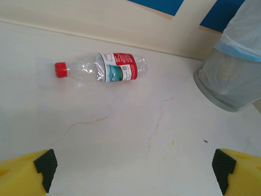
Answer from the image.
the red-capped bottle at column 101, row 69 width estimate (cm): 6.8
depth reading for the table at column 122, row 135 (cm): 32.2
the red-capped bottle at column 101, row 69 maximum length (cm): 21.8
